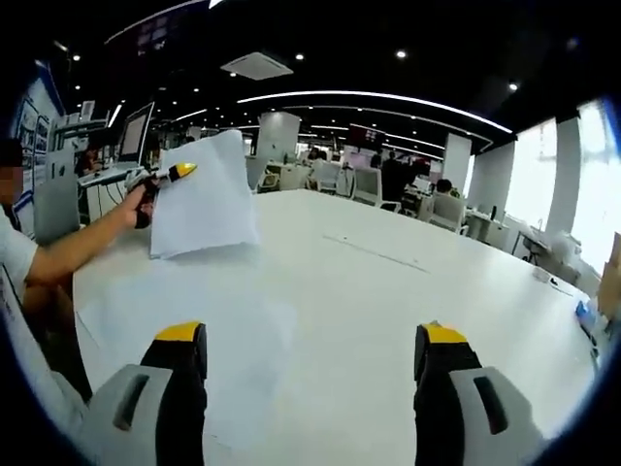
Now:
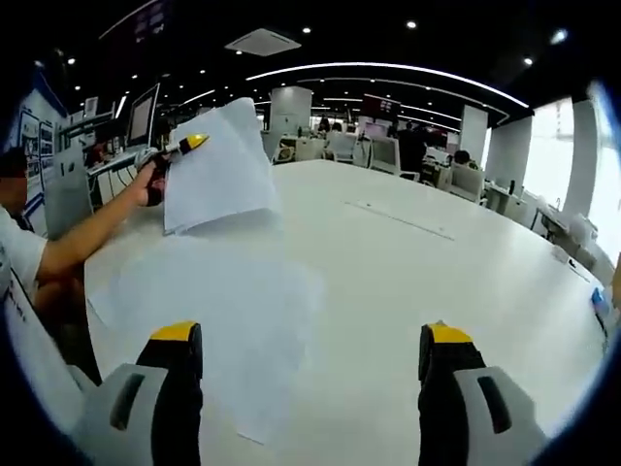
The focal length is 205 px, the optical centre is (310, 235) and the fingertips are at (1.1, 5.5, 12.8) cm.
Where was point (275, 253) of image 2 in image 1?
[253, 285]
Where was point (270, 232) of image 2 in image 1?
[250, 264]
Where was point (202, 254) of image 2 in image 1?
[185, 282]
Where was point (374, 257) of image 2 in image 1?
[347, 291]
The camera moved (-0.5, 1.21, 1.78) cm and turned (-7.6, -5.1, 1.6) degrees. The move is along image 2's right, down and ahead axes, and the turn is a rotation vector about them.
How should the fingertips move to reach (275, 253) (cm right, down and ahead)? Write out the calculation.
Match in image 1: (253, 285)
Lens distortion: small
Without the rotation = (253, 285) rotated by (7.6, 5.1, -1.6) degrees = (274, 257)
Shift in y = 257 - 253 = 4 px, too small to triangulate
Depth by eye ≈ 29.1 cm
Right of the camera = (x - centre x) · depth / focal length = (275 - 310) · 29.1 / 205 = -5.0 cm
Down from the camera = (y - centre y) · depth / focal length = (253 - 235) · 29.1 / 205 = 2.6 cm
Offset = (right, down, depth) - fingertips = (-5.0, 2.6, 29.1) - (1.1, 5.5, 12.8) = (-6.1, -2.9, 16.3) cm
Between the fingers? no
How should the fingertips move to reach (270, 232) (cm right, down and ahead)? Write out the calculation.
Match in image 1: (250, 264)
Lens distortion: small
Without the rotation = (250, 264) rotated by (7.6, 5.1, -1.6) degrees = (270, 238)
Shift in y = 238 - 232 = 6 px, too small to triangulate
Depth by eye ≈ 34.5 cm
Right of the camera ≈ -6.9 cm
Down from the camera ≈ -0.6 cm
Offset = (right, down, depth) - fingertips = (-6.9, -0.6, 34.5) - (1.1, 5.5, 12.8) = (-8.0, -6.1, 21.7) cm
Between the fingers? no
